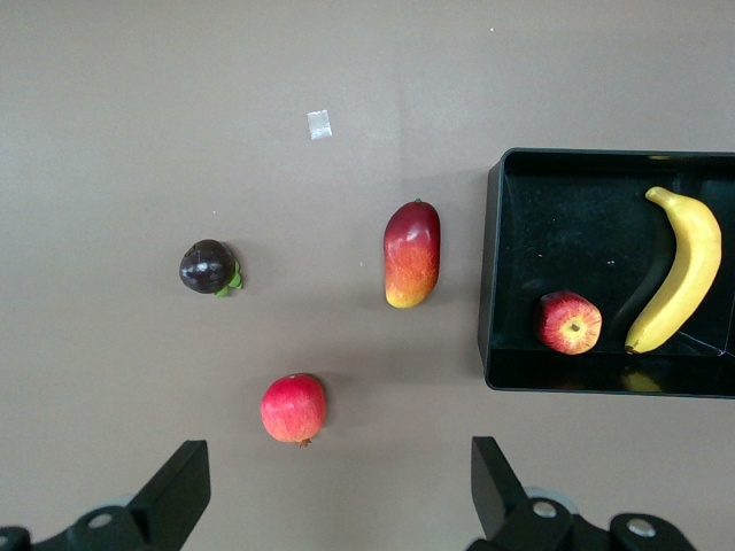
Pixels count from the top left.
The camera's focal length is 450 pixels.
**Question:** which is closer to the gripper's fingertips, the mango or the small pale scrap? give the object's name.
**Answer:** The mango

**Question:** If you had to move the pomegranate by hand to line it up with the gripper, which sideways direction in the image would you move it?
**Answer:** Right

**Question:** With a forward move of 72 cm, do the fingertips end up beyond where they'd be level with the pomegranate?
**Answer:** Yes

